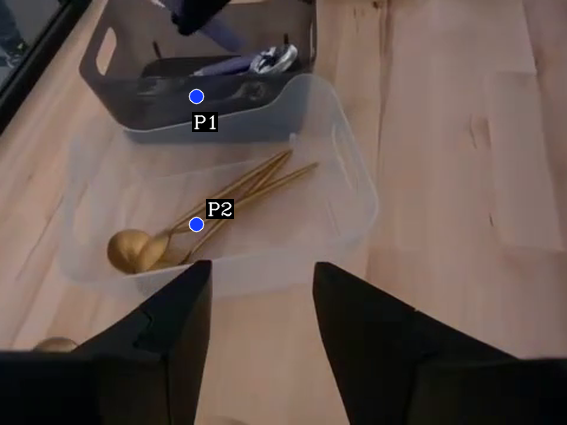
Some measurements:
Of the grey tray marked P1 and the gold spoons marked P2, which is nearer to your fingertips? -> the gold spoons
